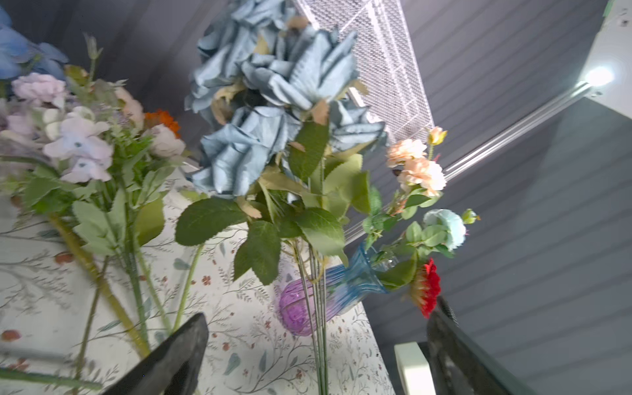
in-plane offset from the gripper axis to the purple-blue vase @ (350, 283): 7 centimeters to the right / 23 centimeters down
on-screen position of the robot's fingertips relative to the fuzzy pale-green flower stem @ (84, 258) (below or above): below
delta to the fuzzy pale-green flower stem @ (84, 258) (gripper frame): 26 centimeters to the left / 8 centimeters down / 14 centimeters forward
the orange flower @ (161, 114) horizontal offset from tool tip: 27 centimeters to the left
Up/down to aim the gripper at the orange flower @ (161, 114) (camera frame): up
